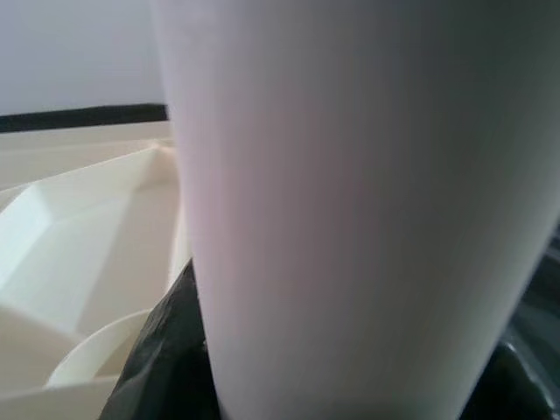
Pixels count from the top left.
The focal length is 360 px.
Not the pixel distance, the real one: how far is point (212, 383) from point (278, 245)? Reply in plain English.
A straight line from point (212, 383) to point (278, 245) would be 3.2 cm long.

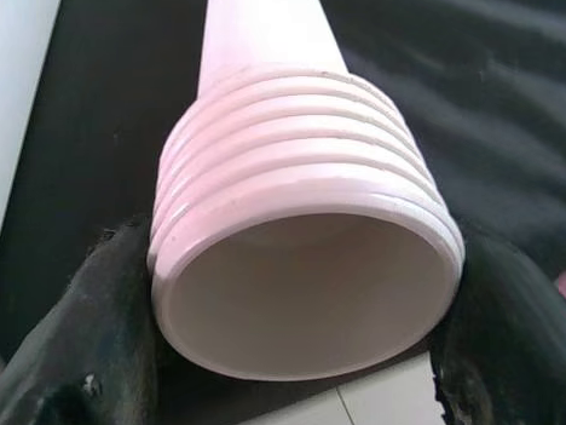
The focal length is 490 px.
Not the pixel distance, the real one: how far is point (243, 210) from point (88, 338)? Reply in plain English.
A straight line from point (243, 210) to point (88, 338) would be 2.5 cm long.

